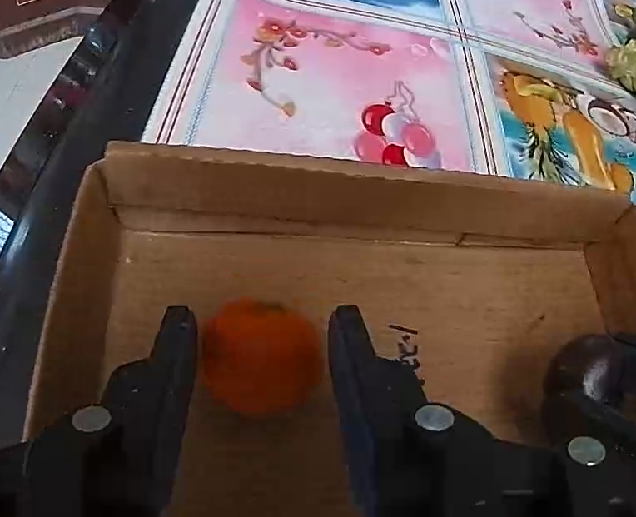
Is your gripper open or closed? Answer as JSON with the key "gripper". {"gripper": "open"}
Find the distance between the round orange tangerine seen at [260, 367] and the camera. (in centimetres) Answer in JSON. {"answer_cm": 12.6}
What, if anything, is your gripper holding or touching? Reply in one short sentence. A round orange fruit is between my gripper's fingers, though I can't be sure they are gripping it.
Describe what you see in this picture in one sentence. Black gripper fingers reach over a cardboard box with a round orange fruit and a dark round object in it, beside a colourful tablecloth printed with fruit and flowers.
